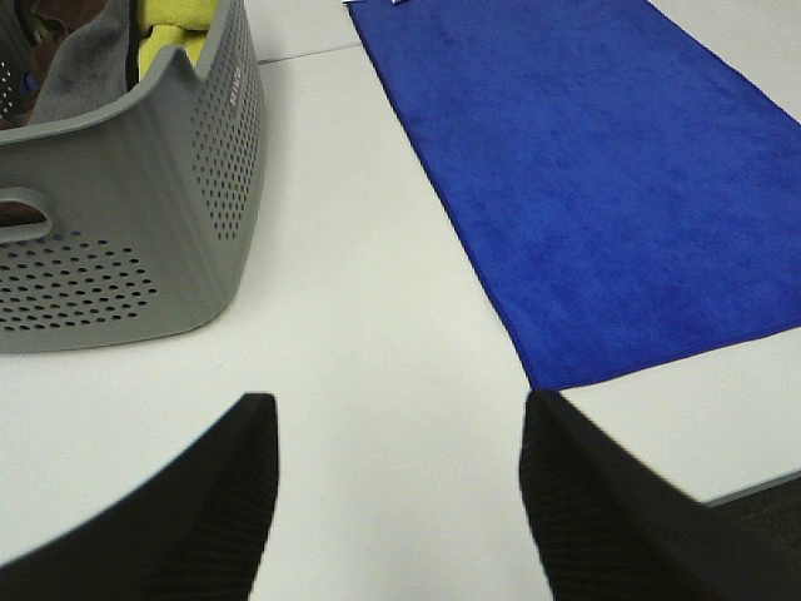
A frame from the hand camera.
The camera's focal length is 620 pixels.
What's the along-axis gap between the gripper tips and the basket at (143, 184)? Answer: The basket at (143, 184): 23.4 centimetres.
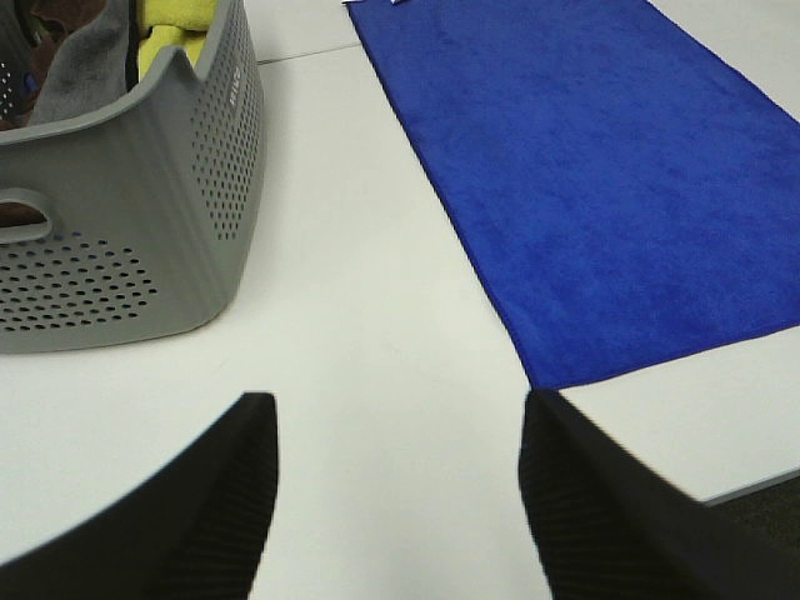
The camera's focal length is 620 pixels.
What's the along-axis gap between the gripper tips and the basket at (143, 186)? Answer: The basket at (143, 186): 23.4 centimetres.
